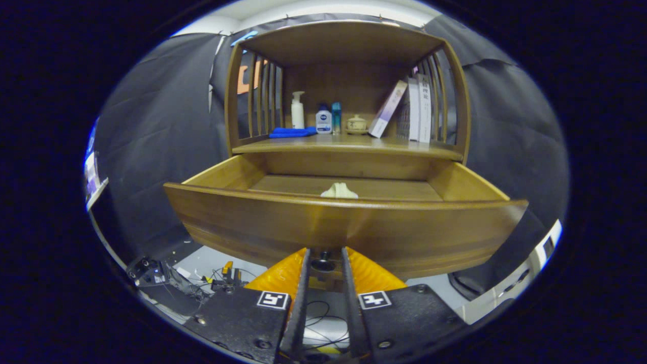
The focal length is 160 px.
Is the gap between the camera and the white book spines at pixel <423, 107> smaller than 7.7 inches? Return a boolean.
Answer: false
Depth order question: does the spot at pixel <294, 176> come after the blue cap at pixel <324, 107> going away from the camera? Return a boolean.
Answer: false
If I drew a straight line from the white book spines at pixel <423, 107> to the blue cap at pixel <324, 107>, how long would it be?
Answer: 14.1 inches
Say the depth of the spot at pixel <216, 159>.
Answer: 42.3 inches
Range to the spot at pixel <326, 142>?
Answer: 14.0 inches
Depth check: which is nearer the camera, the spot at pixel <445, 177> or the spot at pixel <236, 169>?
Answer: the spot at pixel <445, 177>
